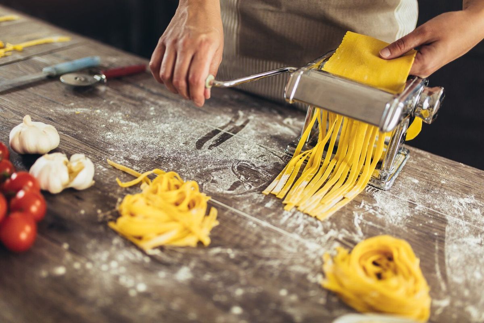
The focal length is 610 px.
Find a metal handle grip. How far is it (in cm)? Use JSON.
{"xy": [246, 79], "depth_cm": 90.7}
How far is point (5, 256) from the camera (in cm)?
75.8
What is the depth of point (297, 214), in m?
0.877
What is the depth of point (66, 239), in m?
0.790
